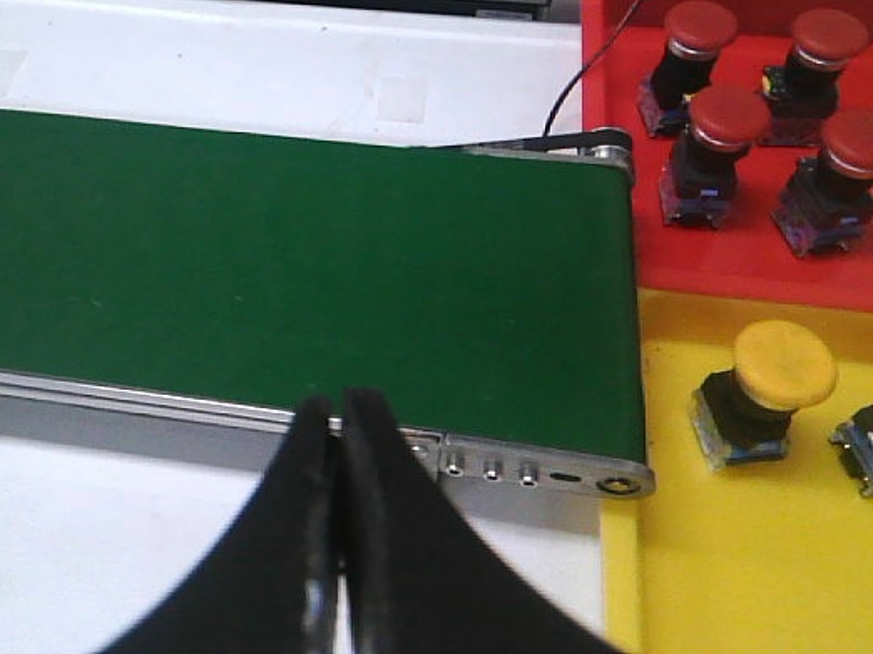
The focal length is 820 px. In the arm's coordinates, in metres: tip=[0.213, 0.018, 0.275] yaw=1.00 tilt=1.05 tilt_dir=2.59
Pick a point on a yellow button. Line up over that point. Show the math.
Yellow button: at (785, 368)
Where the gripper would land: below the image
Error right in the image ~ 0.162 m
Error up in the image ~ 0.114 m
Image right, in the arm's axes = (cos(yaw), sin(yaw)) = (cos(1.00), sin(1.00)) = (0.540, 0.841)
Image up, in the arm's axes = (-sin(yaw), cos(yaw)) = (-0.841, 0.540)
Move = error right * image right + error up * image up = 0.162 * (0.540, 0.841) + 0.114 * (-0.841, 0.540) = (-0.008, 0.198) m
Target = tip + move = (0.213, 0.018) + (-0.008, 0.198) = (0.205, 0.216) m
Length of the move = sqrt((-0.008)**2 + 0.198**2) = 0.198 m
Lined up to begin with (within 0.02 m)? 0.198 >= 0.02, so no
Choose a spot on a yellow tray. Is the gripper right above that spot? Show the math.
Yellow tray: at (748, 561)
Where the gripper would land: below the image
Error right in the image ~ 0.158 m
Error up in the image ~ 0.067 m
Image right, in the arm's axes = (cos(yaw), sin(yaw)) = (cos(1.00), sin(1.00)) = (0.540, 0.841)
Image up, in the arm's axes = (-sin(yaw), cos(yaw)) = (-0.841, 0.540)
Move = error right * image right + error up * image up = 0.158 * (0.540, 0.841) + 0.067 * (-0.841, 0.540) = (0.029, 0.169) m
Target = tip + move = (0.213, 0.018) + (0.029, 0.169) = (0.242, 0.187) m
Length of the move = sqrt(0.029**2 + 0.169**2) = 0.171 m
Lined up (within 0.02 m)? 0.171 >= 0.02, so no
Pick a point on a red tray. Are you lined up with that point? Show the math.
Red tray: at (741, 260)
Where the gripper would land: below the image
Error right in the image ~ 0.203 m
Error up in the image ~ 0.219 m
Image right, in the arm's axes = (cos(yaw), sin(yaw)) = (cos(1.00), sin(1.00)) = (0.540, 0.841)
Image up, in the arm's axes = (-sin(yaw), cos(yaw)) = (-0.841, 0.540)
Move = error right * image right + error up * image up = 0.203 * (0.540, 0.841) + 0.219 * (-0.841, 0.540) = (-0.075, 0.289) m
Target = tip + move = (0.213, 0.018) + (-0.075, 0.289) = (0.138, 0.307) m
Length of the move = sqrt((-0.075)**2 + 0.289**2) = 0.299 m
Lined up (within 0.02 m)? 0.299 >= 0.02, so no
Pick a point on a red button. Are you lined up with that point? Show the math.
Red button: at (703, 25)
Where the gripper would land: below the image
Error right in the image ~ 0.189 m
Error up in the image ~ 0.317 m
Image right, in the arm's axes = (cos(yaw), sin(yaw)) = (cos(1.00), sin(1.00)) = (0.540, 0.841)
Image up, in the arm's axes = (-sin(yaw), cos(yaw)) = (-0.841, 0.540)
Move = error right * image right + error up * image up = 0.189 * (0.540, 0.841) + 0.317 * (-0.841, 0.540) = (-0.165, 0.330) m
Target = tip + move = (0.213, 0.018) + (-0.165, 0.330) = (0.048, 0.348) m
Length of the move = sqrt((-0.165)**2 + 0.330**2) = 0.369 m
Lined up (within 0.02 m)? 0.369 >= 0.02, so no
